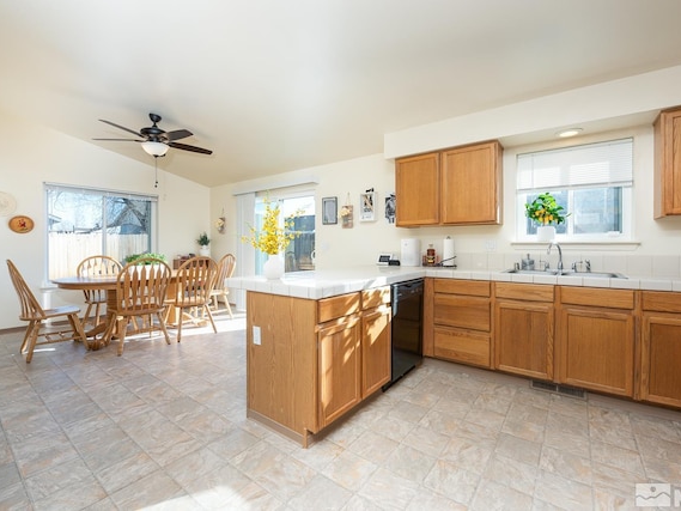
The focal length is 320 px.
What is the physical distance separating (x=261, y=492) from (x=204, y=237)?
5169 mm

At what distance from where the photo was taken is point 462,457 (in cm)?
170

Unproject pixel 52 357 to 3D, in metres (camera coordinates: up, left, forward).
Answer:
(-1.02, 2.90, 3.35)

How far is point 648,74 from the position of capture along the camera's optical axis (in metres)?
2.18

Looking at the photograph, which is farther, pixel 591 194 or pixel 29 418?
pixel 591 194

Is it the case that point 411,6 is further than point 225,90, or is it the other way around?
point 225,90

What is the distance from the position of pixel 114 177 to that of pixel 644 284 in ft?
21.1

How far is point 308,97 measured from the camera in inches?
119

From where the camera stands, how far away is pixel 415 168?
3.24m

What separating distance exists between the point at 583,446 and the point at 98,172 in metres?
6.36

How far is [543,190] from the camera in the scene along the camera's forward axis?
2.89 m

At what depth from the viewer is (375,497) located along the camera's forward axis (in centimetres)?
145

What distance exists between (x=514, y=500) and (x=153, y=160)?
19.7 ft

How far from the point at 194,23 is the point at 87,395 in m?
2.83

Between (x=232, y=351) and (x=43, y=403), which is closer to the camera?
(x=43, y=403)

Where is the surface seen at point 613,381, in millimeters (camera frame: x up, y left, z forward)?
(-863, -1878, 2141)

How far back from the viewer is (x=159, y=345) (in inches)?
148

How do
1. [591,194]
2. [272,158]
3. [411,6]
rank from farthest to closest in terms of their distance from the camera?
1. [272,158]
2. [591,194]
3. [411,6]

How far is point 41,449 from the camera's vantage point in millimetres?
1843

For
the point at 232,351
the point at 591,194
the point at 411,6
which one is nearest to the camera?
the point at 411,6

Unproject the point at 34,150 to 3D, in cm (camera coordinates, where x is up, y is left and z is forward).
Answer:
(141, 409, 446)

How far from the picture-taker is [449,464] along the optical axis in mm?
1644

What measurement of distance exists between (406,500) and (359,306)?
1.03 m
